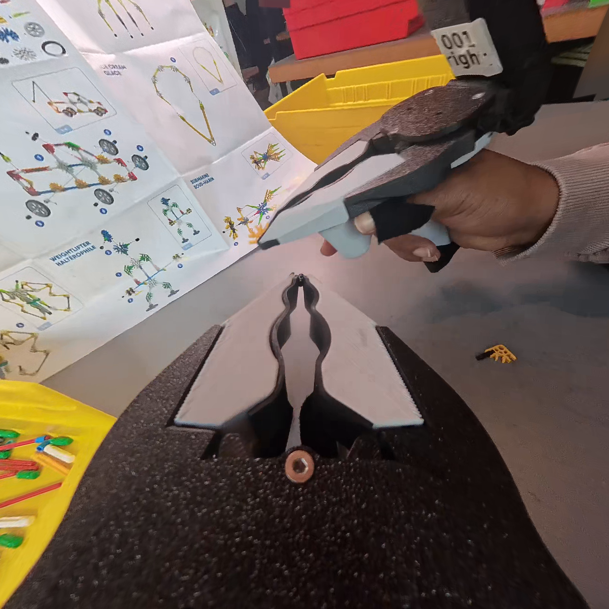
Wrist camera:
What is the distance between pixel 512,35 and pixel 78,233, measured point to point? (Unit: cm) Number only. 39.3
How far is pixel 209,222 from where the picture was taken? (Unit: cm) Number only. 35.7
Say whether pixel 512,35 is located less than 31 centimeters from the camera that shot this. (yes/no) yes
